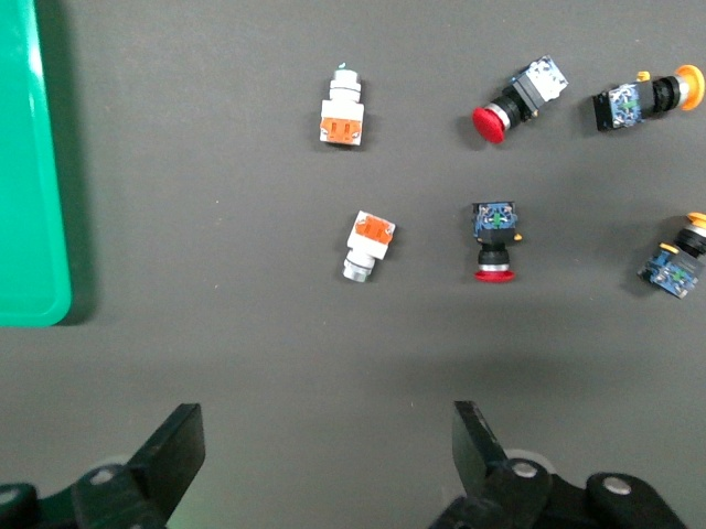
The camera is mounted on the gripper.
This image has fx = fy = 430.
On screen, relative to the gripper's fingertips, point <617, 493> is lower.
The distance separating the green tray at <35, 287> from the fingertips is 42 cm.
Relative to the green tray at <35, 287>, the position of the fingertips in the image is lower.
